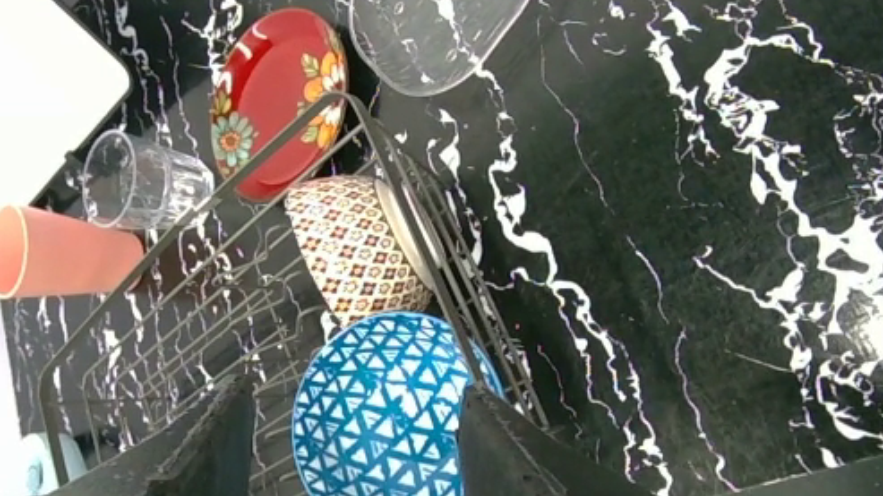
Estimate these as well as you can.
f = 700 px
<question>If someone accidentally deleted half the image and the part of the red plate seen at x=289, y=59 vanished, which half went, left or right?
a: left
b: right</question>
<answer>a</answer>
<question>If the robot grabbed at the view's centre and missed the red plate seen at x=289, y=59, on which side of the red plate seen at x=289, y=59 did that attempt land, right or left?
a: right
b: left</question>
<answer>a</answer>
